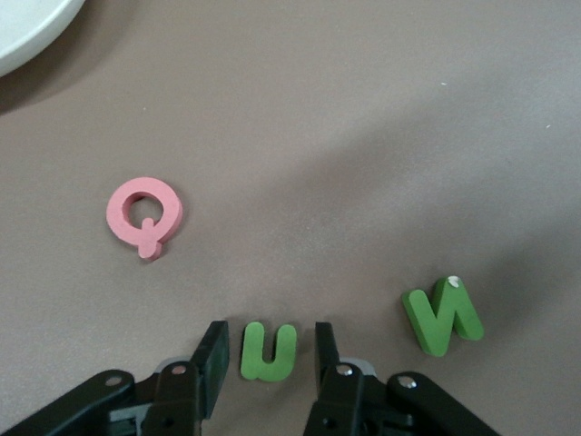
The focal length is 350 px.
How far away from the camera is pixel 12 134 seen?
17.1 centimetres

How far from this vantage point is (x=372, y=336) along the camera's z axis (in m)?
0.167

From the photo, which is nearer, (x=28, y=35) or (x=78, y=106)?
(x=28, y=35)

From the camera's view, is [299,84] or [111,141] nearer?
[111,141]

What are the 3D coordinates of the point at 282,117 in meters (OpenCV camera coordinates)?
(-0.006, -0.056, 0.190)

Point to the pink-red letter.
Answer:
(145, 216)

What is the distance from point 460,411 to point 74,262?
16.3 centimetres

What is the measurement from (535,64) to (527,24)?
0.030m

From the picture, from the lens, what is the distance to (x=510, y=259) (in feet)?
0.607

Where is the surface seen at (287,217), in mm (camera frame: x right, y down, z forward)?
(-3, -2, 177)

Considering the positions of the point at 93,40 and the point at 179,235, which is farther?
the point at 93,40

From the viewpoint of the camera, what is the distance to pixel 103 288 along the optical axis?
0.159 m

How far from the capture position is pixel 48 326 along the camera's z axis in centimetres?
15.2

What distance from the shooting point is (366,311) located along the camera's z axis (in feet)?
0.557

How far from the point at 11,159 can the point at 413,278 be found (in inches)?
8.08

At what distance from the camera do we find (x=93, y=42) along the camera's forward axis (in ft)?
0.619

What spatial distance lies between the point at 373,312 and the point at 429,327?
1.02 inches

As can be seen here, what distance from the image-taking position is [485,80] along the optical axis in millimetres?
213
